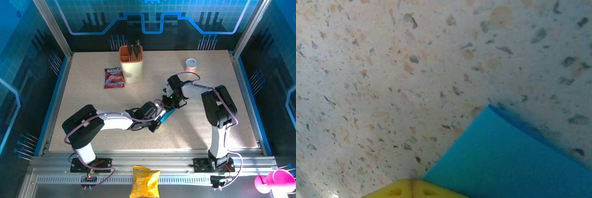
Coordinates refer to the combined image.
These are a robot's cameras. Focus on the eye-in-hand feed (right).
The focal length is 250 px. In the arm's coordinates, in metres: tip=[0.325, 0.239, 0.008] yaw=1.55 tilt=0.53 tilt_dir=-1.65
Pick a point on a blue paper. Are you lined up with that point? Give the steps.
Blue paper: at (523, 167)
Where the gripper would land: (414, 190)
Error right in the picture ≈ 0.034 m
Error up in the picture ≈ 0.028 m
Picture right, in the arm's axes = (cos(yaw), sin(yaw)) = (cos(1.55), sin(1.55)) = (0.021, 1.000)
Picture up, in the arm's axes = (-sin(yaw), cos(yaw)) = (-1.000, 0.021)
Move = error right · picture right + error up · picture up = 0.034 · (0.021, 1.000) + 0.028 · (-1.000, 0.021) = (-0.027, 0.035) m
Target = tip + move = (0.325, 0.239) + (-0.027, 0.035) = (0.298, 0.274) m
Length of the move = √((-0.027)² + 0.035²) = 0.044 m
Lined up (within 0.02 m)? 0.044 ≥ 0.02, so no
